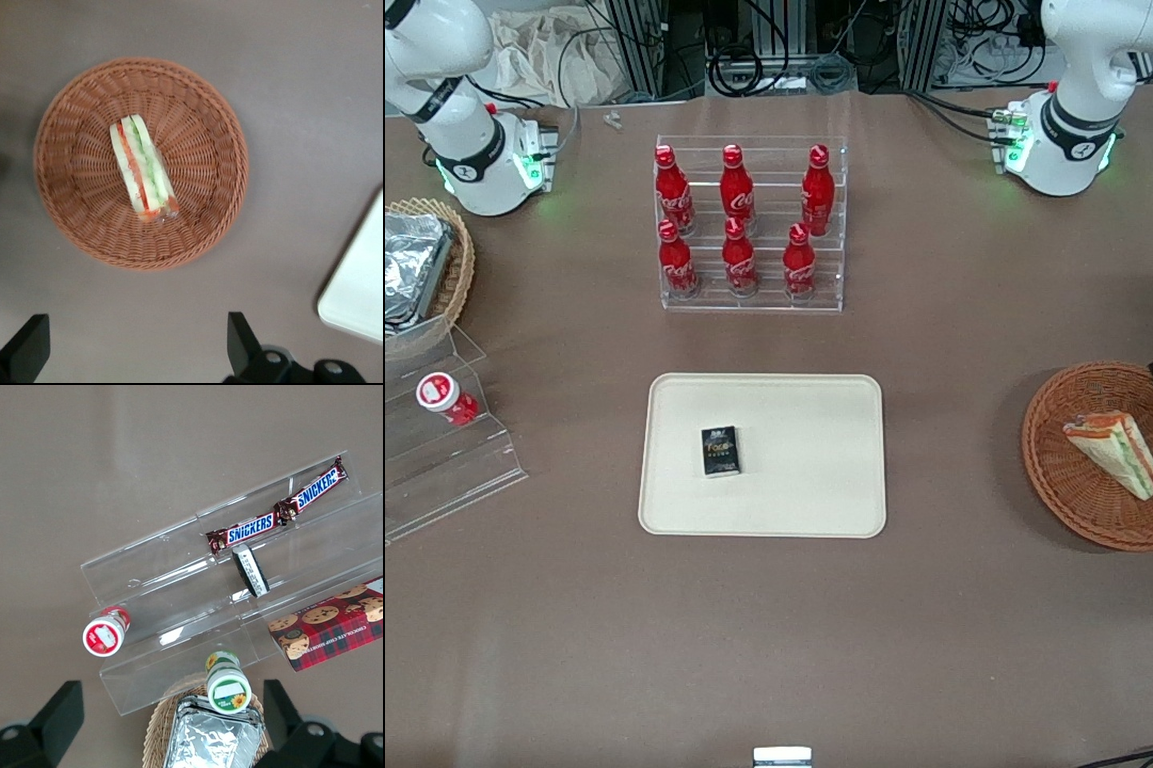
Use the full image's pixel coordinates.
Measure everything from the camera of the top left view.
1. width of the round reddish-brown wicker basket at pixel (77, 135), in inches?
Approximately 12 inches.
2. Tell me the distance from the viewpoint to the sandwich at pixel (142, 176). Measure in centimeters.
That's 37 centimeters.
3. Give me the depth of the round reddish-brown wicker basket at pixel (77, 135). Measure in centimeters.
45 centimeters, roughly.
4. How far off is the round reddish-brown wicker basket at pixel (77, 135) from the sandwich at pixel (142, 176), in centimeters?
I'd say 15 centimeters.
